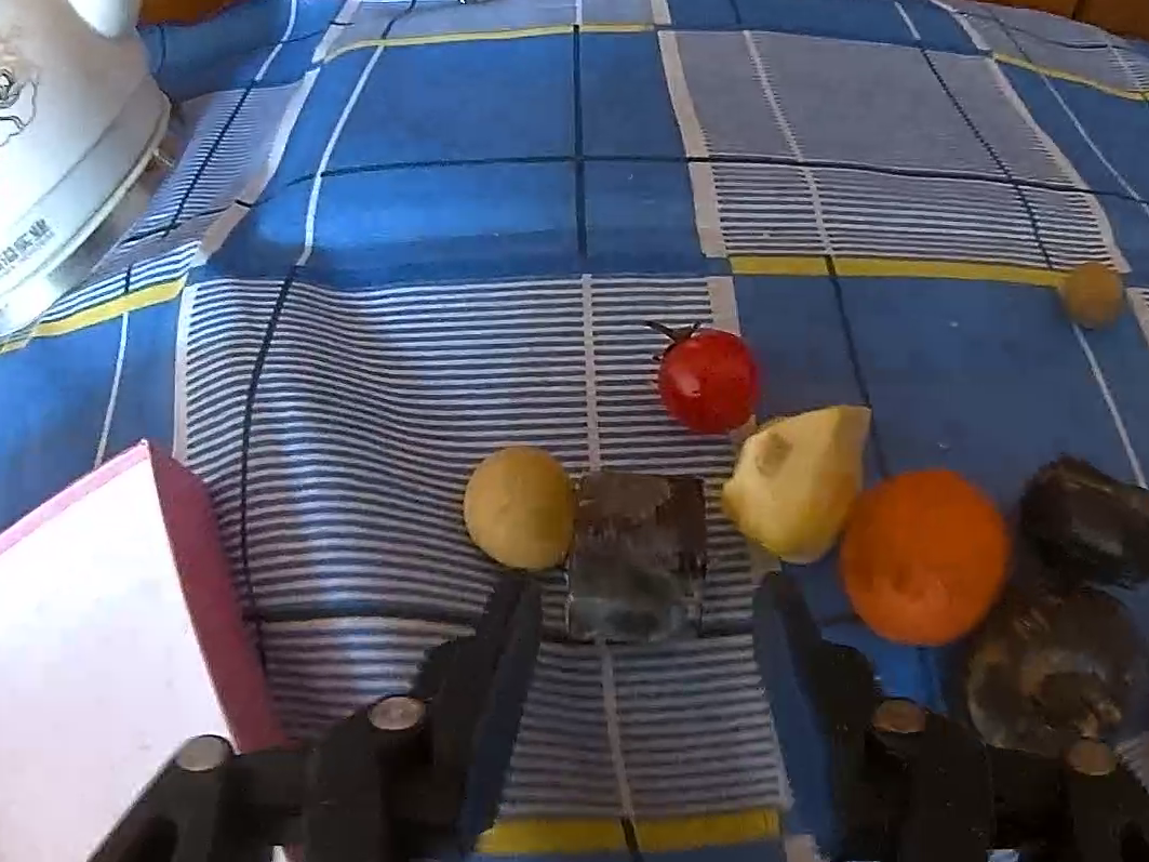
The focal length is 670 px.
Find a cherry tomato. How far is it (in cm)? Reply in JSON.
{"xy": [706, 381], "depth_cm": 16.2}
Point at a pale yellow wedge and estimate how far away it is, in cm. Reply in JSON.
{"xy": [801, 487], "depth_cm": 12.7}
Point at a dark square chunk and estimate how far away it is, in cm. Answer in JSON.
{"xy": [639, 557], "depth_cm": 12.5}
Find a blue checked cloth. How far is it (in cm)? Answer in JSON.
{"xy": [866, 178], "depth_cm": 22.7}
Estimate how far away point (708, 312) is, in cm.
19.4
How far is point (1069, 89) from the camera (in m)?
0.281
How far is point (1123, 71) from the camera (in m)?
0.299
